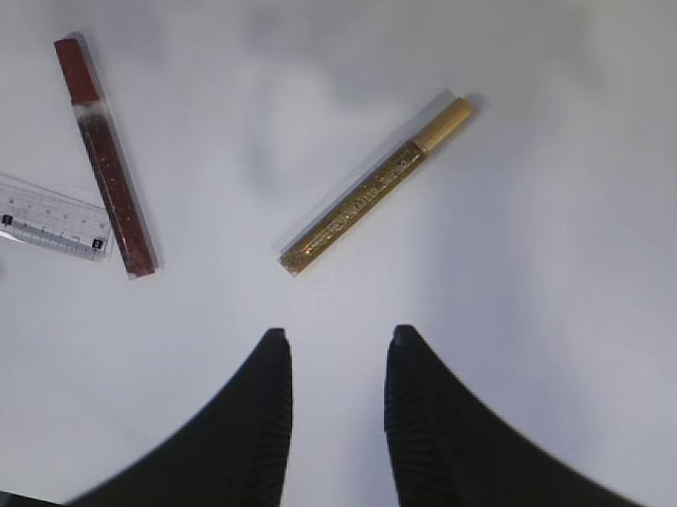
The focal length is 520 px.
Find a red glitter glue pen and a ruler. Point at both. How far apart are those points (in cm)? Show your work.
Red glitter glue pen: pixel (92, 116), depth ~ 28.2 cm
Ruler: pixel (40, 217), depth ~ 29.8 cm
Gap across the image ~ 6.5 cm
Depth gap = 29.8 - 28.2 = 1.6 cm
Distance = sqrt(gap across the image**2 + depth gap**2) = sqrt(6.5**2 + 1.6**2) = 6.7 cm
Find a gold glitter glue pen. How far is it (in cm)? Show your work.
Location: (409, 155)
Opposite edges: (285, 268), (467, 102)
Apparent size = sqrt((467 - 285)**2 + (268 - 102)**2) = 246 px
True size ~ 13.1 cm
Depth = focal length * true size / apparent size = 520 * 13.1 / 246 = 27.7 cm
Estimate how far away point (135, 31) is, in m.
0.277
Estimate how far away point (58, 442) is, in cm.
33.1
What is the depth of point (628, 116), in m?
0.270
